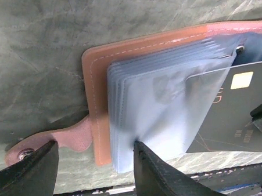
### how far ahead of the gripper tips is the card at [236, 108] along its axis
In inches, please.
0.4 inches

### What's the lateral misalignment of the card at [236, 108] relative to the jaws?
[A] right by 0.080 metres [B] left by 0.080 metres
A

